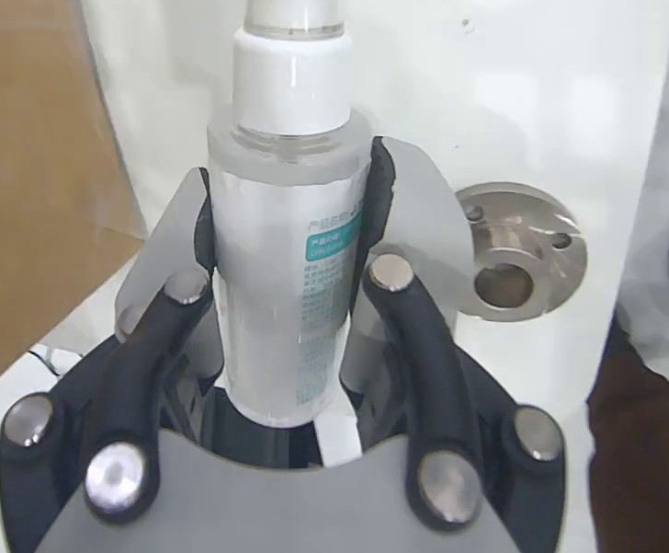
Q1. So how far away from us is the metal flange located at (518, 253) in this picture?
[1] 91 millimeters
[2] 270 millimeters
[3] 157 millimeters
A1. [3] 157 millimeters

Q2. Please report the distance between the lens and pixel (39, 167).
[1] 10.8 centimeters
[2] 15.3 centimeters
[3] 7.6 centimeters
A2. [2] 15.3 centimeters

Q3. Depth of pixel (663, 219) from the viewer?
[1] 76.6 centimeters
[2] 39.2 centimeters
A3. [1] 76.6 centimeters

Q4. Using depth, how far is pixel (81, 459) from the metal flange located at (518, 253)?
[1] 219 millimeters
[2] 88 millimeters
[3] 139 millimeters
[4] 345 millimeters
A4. [3] 139 millimeters

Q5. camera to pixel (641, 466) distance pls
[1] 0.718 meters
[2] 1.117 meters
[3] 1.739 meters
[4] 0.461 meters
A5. [1] 0.718 meters

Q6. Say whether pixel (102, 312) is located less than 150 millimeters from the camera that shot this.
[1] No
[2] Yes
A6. [1] No

